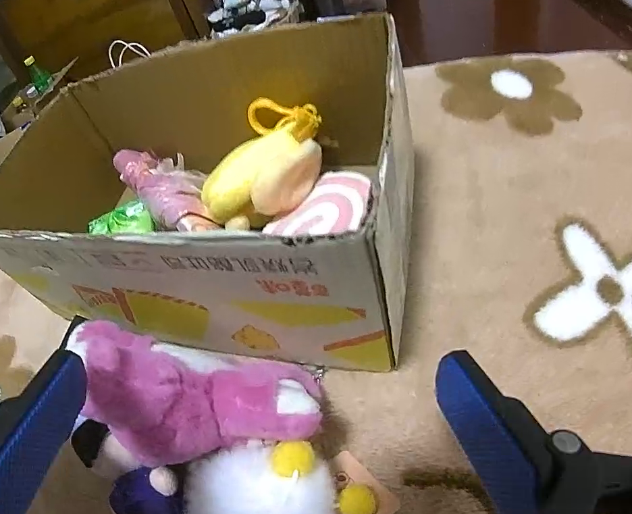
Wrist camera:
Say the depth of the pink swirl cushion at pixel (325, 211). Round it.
19cm
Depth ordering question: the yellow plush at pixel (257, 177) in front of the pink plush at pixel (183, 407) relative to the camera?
No
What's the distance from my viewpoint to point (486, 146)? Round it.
26cm
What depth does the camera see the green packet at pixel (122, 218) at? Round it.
26cm
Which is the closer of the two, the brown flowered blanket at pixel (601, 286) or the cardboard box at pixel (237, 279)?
The cardboard box
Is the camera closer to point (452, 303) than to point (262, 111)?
Yes
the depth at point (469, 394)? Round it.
9cm
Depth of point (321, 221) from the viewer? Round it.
18cm
